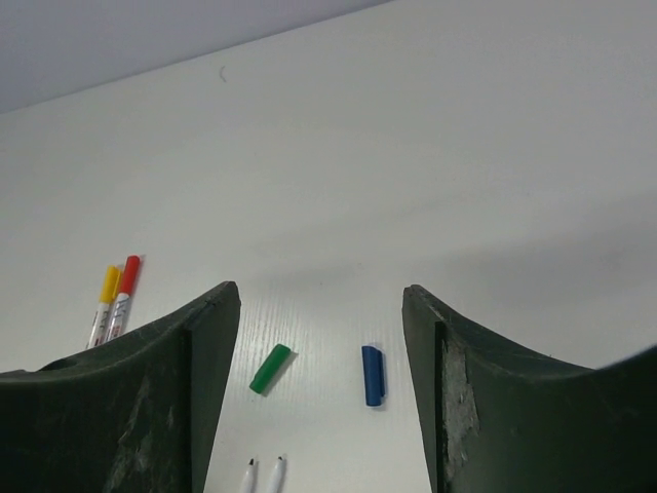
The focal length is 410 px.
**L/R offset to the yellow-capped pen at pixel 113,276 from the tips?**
left by 0.230 metres

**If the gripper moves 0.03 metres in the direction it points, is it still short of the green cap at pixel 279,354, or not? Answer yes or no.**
yes

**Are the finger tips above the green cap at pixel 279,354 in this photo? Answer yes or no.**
yes

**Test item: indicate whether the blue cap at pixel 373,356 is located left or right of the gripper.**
right

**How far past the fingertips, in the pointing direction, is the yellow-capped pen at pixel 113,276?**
around 0.156 metres

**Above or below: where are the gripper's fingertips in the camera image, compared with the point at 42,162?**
below

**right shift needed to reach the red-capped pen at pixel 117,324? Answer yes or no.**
no

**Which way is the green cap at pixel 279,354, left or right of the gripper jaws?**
left

